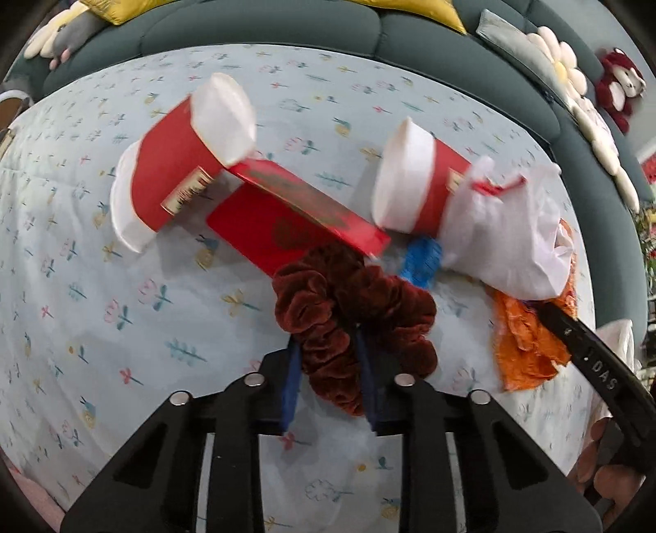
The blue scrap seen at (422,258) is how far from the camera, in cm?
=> 13.0
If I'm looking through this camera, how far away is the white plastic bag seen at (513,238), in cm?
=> 10.9
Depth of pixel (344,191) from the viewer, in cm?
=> 15.8
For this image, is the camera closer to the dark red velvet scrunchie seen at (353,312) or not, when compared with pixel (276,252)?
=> Yes.
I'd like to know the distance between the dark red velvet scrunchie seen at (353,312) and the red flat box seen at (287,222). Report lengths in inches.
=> 2.7
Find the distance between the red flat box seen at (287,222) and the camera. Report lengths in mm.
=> 144
